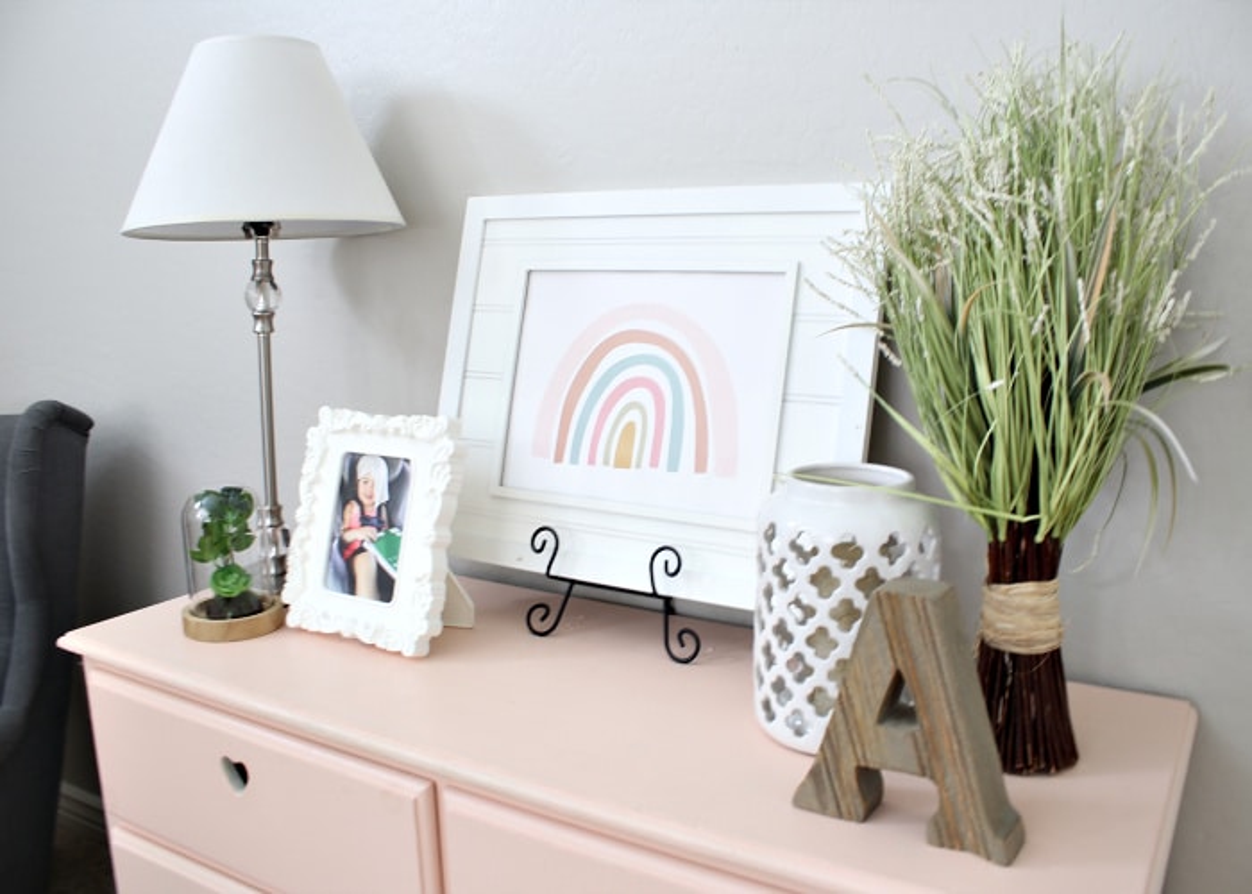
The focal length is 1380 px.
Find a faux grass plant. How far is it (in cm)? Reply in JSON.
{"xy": [1038, 310], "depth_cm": 100.7}
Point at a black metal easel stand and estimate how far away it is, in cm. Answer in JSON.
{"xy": [668, 601], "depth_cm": 126.8}
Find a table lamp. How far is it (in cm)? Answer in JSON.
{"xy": [262, 186], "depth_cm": 132.4}
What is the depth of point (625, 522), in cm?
129.6
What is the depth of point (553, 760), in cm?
107.5
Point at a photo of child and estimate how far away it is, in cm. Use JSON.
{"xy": [369, 526], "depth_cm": 133.0}
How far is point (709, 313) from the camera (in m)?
1.282
